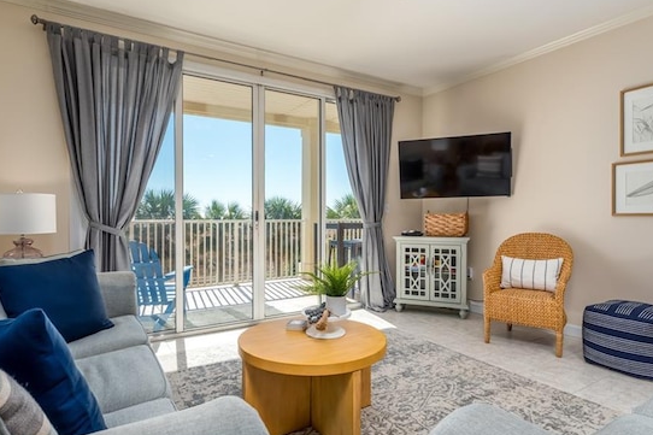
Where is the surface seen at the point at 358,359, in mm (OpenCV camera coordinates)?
(135, 608, 1558)

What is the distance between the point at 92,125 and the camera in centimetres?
275

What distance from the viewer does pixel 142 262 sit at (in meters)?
3.10

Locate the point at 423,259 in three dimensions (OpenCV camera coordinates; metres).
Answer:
(1.05, 0.46, 3.98)

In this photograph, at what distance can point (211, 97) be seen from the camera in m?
3.45

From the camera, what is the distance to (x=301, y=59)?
3.74 meters

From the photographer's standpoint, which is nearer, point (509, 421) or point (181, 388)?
point (509, 421)

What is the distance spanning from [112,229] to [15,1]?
1.71m

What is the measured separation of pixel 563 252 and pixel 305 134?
8.69 ft

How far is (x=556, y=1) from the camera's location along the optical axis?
274 cm

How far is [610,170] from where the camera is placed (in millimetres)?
3014

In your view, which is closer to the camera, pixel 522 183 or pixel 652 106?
pixel 652 106

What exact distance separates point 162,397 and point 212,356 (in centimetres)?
154

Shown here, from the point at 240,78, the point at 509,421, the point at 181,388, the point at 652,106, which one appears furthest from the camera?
the point at 240,78

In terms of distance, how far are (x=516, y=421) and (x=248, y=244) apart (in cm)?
308

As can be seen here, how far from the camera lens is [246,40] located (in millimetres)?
3319

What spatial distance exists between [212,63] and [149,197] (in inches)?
52.4

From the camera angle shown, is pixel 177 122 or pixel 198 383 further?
pixel 177 122

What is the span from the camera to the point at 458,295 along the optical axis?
12.4 ft

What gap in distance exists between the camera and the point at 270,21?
118 inches

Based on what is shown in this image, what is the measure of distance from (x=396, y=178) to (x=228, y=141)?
2.07 meters

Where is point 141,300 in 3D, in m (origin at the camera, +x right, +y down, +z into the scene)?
(-1.59, 0.72, 3.12)

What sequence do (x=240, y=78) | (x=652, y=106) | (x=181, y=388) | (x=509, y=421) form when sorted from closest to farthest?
(x=509, y=421) < (x=181, y=388) < (x=652, y=106) < (x=240, y=78)
